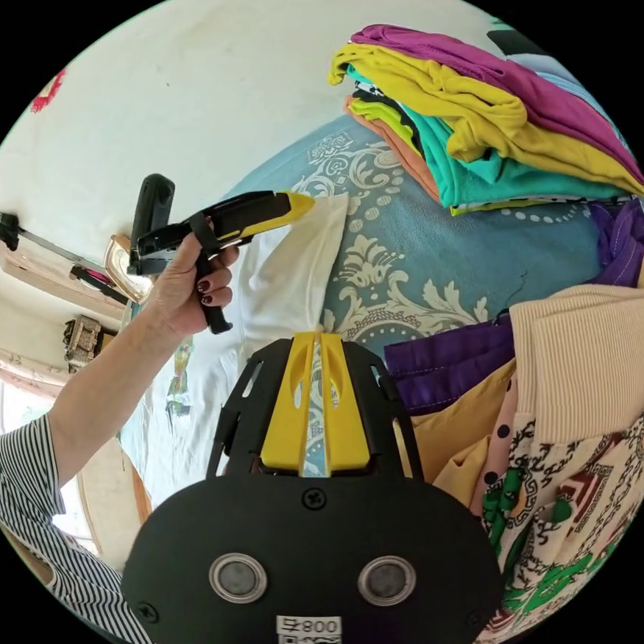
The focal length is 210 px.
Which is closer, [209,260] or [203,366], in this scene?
[209,260]

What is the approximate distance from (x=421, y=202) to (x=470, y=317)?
138 millimetres

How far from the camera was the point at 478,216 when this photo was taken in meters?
0.152

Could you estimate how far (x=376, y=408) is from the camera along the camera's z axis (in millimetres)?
72

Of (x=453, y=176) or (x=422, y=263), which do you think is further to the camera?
(x=422, y=263)

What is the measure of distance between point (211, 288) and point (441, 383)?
0.204 metres

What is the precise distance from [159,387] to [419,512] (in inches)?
24.52

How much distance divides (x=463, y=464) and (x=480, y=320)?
10.7cm

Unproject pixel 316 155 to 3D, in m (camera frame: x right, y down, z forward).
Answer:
(-0.008, -0.347, 0.356)

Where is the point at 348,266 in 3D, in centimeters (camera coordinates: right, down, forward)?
(2.8, -5.9, 21.5)

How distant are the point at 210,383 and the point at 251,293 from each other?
0.154 m

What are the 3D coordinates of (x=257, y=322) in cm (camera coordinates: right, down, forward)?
(-8.2, -0.1, 25.7)

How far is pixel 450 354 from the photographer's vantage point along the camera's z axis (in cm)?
12.3

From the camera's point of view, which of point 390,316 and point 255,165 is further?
point 255,165

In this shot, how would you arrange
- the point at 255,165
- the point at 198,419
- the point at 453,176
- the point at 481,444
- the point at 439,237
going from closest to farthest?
the point at 481,444
the point at 453,176
the point at 439,237
the point at 198,419
the point at 255,165

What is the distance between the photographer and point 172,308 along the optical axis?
0.162m

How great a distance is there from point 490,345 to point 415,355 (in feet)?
0.173

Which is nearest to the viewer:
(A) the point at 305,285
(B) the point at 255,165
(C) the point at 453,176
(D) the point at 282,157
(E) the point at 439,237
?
(C) the point at 453,176

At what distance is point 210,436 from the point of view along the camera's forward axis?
0.813 feet

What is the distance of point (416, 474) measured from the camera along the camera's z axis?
52mm

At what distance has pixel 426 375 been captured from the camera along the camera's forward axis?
0.124 metres

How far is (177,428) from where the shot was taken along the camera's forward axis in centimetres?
31.1

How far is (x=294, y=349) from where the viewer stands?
10.1cm
